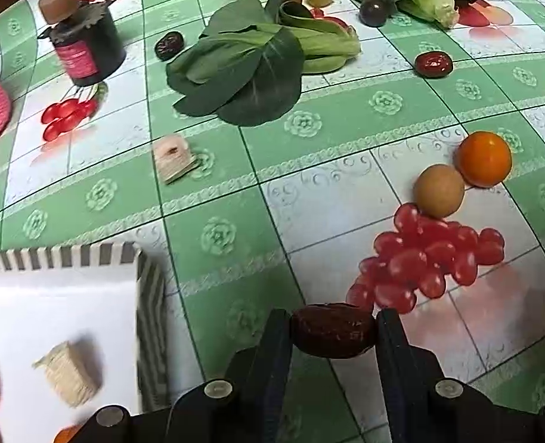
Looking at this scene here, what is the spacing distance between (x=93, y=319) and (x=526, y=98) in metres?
0.330

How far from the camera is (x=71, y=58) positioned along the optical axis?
250 millimetres

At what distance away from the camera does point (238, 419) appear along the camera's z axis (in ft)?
0.246

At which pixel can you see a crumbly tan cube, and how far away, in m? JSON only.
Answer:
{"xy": [68, 372], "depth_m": 0.142}

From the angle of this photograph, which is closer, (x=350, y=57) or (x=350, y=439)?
(x=350, y=439)

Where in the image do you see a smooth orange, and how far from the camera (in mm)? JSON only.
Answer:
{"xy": [483, 158], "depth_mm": 172}

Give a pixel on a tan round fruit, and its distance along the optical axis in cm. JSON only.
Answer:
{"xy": [438, 190], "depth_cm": 16.9}

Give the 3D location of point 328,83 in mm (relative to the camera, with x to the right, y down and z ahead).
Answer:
(37, -96, 241)

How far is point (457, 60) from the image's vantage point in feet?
0.803

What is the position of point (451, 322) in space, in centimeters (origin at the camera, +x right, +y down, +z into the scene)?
(8.6, 5.0, 15.9)

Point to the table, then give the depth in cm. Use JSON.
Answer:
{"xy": [254, 214], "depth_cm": 19.9}

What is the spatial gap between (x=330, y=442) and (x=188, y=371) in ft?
0.244

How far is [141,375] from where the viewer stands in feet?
0.434

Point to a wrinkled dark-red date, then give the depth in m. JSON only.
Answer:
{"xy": [332, 337], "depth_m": 0.108}

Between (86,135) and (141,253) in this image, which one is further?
(86,135)

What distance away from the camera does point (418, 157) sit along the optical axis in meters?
0.205

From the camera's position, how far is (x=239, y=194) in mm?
206

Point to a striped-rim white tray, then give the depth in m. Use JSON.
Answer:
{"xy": [22, 292], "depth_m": 0.187}

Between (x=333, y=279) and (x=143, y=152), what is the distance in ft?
0.485

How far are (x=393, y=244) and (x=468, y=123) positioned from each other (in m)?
0.107

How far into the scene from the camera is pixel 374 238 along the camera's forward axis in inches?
7.25

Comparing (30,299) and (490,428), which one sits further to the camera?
(30,299)

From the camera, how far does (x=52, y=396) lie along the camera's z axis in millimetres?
158
